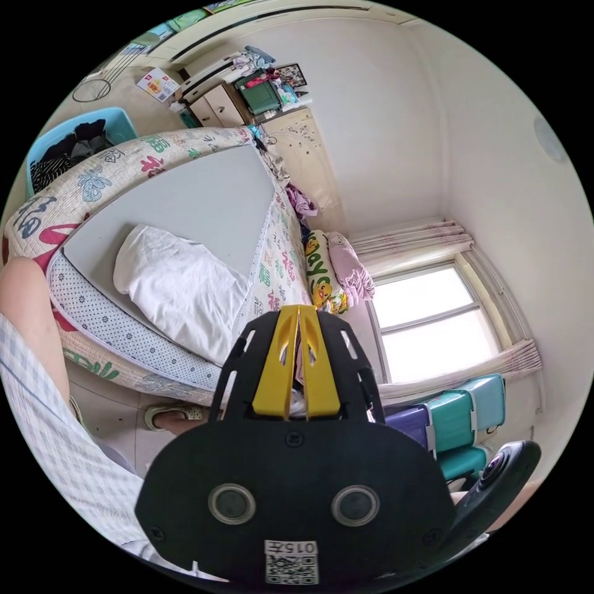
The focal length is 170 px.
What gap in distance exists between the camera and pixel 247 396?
6.4cm

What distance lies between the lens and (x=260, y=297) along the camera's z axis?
748 millimetres

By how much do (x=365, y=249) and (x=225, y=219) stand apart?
2304 millimetres

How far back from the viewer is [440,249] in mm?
1951

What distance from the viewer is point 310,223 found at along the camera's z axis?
2.570 metres

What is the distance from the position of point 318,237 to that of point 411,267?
150.6 cm

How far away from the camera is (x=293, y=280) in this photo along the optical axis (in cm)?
127.6

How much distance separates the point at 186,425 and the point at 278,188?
1978mm

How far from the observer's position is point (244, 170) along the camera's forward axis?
858 mm

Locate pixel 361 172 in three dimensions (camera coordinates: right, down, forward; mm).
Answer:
(896, -1866, 2001)

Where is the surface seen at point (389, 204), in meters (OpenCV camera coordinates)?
(1.480, -1.608, 2.367)

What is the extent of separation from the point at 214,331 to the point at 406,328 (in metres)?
2.250

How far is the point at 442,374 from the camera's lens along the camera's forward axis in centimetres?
122.2

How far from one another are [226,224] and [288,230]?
3.451ft

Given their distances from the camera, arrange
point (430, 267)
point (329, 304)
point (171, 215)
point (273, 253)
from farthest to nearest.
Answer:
1. point (430, 267)
2. point (329, 304)
3. point (273, 253)
4. point (171, 215)

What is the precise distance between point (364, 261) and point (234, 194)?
2.061 metres

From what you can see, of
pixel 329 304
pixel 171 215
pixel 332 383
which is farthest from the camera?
pixel 329 304

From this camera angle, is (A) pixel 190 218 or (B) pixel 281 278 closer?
(A) pixel 190 218

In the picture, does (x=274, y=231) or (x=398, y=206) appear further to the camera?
(x=398, y=206)

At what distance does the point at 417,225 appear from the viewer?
246.3cm

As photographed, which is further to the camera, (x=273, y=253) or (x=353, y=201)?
(x=353, y=201)

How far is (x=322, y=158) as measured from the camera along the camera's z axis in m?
1.826

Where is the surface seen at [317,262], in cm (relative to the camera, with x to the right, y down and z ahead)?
(18.8, -41.9, 177.0)
